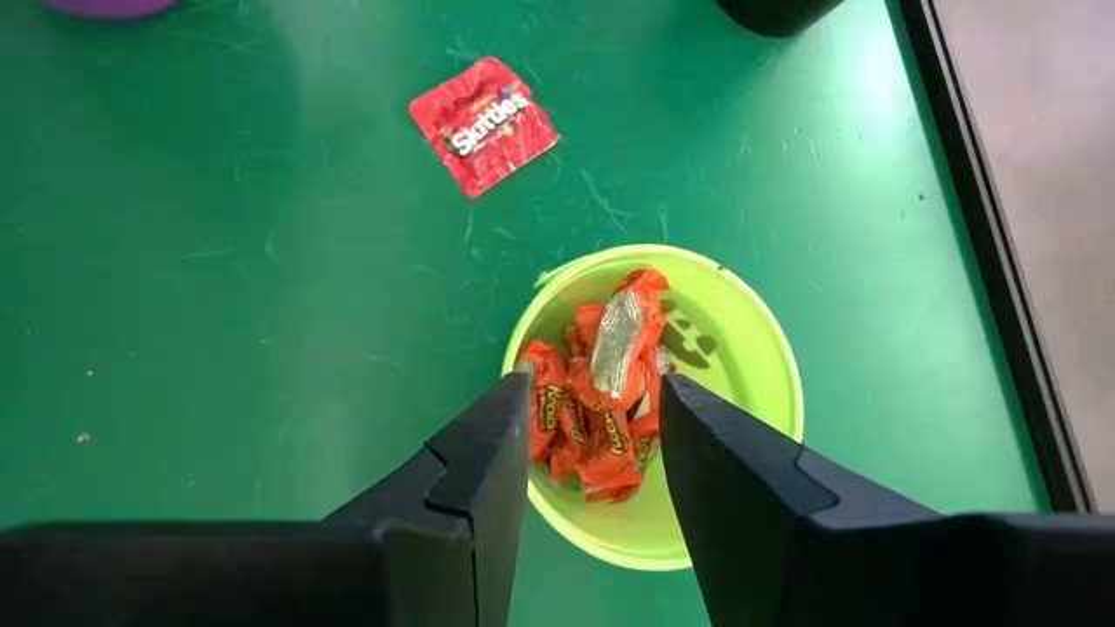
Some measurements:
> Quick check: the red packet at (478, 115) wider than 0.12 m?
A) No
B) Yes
A)
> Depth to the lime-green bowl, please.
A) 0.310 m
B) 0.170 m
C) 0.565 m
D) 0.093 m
A)
